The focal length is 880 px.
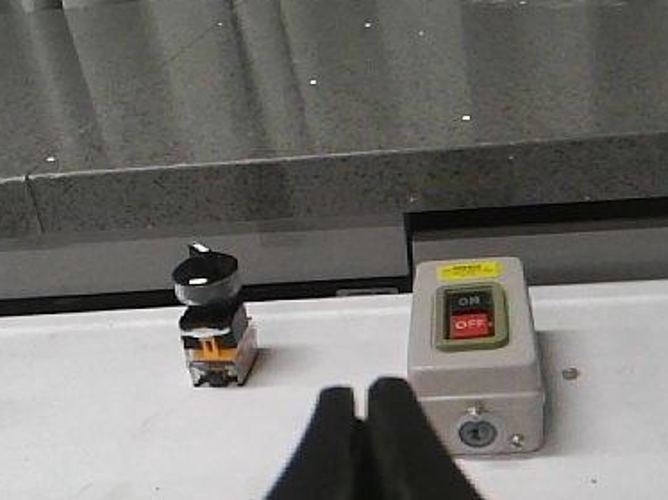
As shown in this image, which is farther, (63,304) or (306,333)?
(63,304)

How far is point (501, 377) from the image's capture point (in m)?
0.374

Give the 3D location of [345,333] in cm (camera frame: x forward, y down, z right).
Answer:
(50.8, 4.8, 0.7)

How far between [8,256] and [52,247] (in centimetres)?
3.1

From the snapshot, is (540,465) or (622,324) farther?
(622,324)

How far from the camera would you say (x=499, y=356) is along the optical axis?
14.88 inches

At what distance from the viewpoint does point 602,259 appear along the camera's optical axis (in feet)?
1.692

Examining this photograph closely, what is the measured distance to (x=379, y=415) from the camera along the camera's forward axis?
0.101 metres

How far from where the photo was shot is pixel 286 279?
0.554 meters

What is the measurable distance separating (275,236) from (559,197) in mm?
171

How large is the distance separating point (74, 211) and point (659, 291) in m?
0.347

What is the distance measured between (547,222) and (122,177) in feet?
0.826

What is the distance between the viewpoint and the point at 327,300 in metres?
0.544

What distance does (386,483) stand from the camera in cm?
8.8

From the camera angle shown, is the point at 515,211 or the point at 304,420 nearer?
the point at 304,420

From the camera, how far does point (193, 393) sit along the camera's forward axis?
472mm

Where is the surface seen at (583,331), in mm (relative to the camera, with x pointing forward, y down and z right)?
(475, 44, 135)

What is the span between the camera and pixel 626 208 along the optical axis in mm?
501

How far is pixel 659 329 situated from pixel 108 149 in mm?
348

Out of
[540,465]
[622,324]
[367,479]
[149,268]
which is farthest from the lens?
[149,268]

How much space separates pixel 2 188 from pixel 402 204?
0.238m

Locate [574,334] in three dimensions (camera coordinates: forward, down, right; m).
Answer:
(0.473, 0.045, 0.129)

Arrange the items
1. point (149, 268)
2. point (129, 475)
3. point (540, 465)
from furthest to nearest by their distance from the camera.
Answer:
point (149, 268)
point (129, 475)
point (540, 465)
